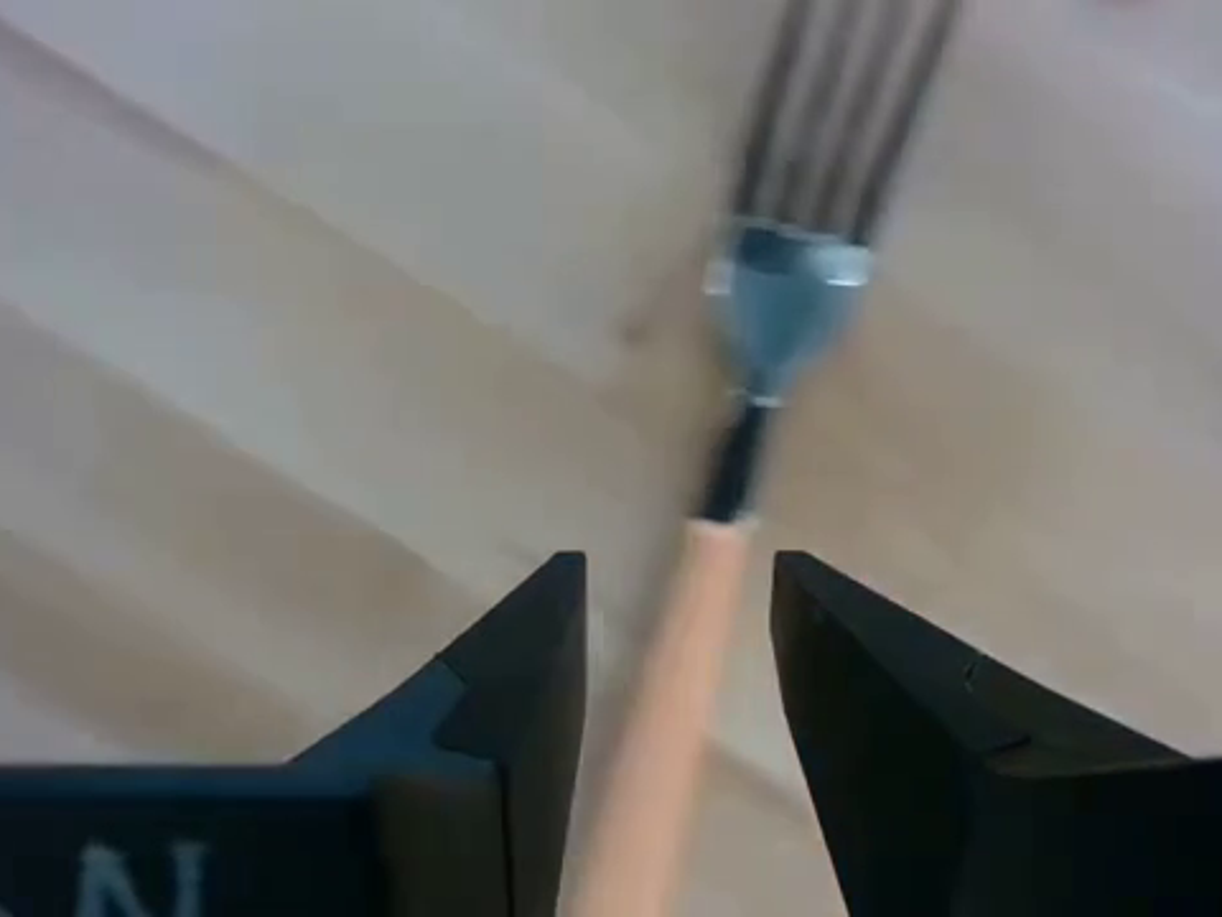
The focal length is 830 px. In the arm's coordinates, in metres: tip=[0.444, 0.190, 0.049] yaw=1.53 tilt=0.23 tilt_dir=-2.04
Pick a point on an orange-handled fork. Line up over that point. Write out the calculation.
Orange-handled fork: pixel (706, 599)
Going straight down, the gripper lands at: (727, 499)
Gap right in the picture ~ -0.003 m
Gap up in the picture ~ -0.020 m
Picture right, in the arm's axes = (cos(yaw), sin(yaw)) = (cos(1.53), sin(1.53)) = (0.041, 0.999)
Picture up, in the arm's axes = (-sin(yaw), cos(yaw)) = (-0.999, 0.041)
Move = gap right * picture right + gap up * picture up = -0.003 * (0.041, 0.999) + (-0.020) * (-0.999, 0.041) = (0.020, -0.004) m
Goal = tip + move = (0.444, 0.190) + (0.020, -0.004) = (0.464, 0.186) m
Distance to move = sqrt(0.020**2 + (-0.004)**2) = 0.02040 m
Lined up to begin with (within 0.02 m)? 0.02040 >= 0.02, so no
